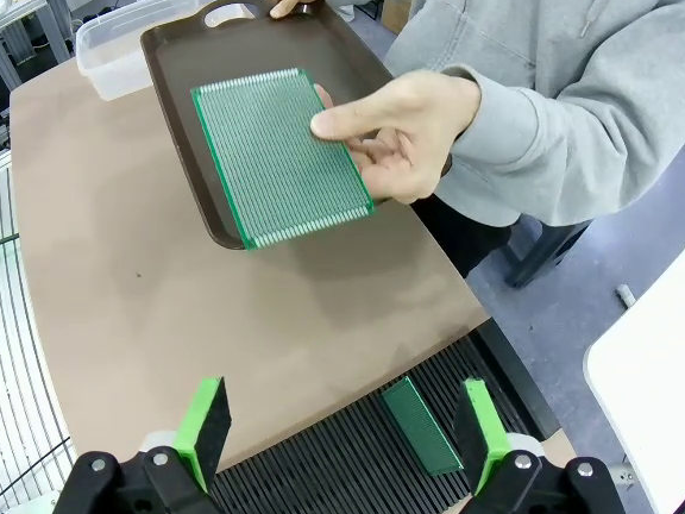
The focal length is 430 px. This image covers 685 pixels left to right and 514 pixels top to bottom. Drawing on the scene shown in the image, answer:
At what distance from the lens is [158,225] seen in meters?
0.601

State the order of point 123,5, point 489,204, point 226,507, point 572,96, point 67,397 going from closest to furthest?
1. point 572,96
2. point 226,507
3. point 67,397
4. point 489,204
5. point 123,5

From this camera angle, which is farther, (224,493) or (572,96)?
(224,493)

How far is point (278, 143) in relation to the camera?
0.943 ft

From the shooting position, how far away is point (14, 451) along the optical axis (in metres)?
0.534

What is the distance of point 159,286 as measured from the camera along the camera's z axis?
0.560m

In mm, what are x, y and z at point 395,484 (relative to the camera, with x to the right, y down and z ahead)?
(65, 274, 461)

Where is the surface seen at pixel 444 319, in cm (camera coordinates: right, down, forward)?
(14.2, 8.7, 57.9)

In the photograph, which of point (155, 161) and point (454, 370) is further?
point (155, 161)

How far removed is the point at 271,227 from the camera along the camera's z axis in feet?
0.872

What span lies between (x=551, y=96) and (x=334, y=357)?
0.421 meters

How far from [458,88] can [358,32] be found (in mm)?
2150

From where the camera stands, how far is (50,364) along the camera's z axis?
48.9cm

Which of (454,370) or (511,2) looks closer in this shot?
(511,2)

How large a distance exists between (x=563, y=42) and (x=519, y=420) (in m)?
0.464

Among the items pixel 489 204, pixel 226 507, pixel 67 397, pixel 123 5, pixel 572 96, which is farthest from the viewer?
pixel 123 5

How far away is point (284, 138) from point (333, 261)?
0.325 m

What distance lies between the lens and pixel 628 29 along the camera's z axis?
0.320 m

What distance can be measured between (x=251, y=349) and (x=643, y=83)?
21.78 inches

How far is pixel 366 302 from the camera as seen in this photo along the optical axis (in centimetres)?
57.8

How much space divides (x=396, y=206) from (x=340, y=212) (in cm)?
38.7

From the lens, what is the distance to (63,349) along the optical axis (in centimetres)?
50.3

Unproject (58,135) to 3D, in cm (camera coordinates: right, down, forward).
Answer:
(-53.8, -23.7, 66.3)
